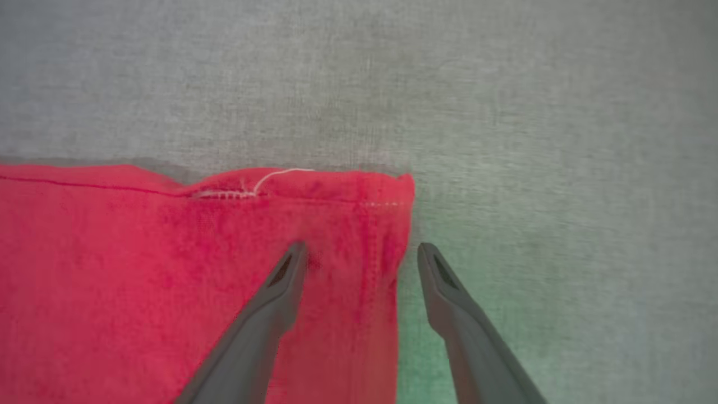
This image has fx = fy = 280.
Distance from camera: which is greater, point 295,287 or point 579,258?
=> Point 579,258
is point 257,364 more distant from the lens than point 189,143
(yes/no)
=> No
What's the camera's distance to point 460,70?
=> 13.0 cm
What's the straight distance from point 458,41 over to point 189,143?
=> 13.5 cm
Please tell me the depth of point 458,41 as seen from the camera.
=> 13.3 cm
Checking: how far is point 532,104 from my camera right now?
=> 12.8 cm
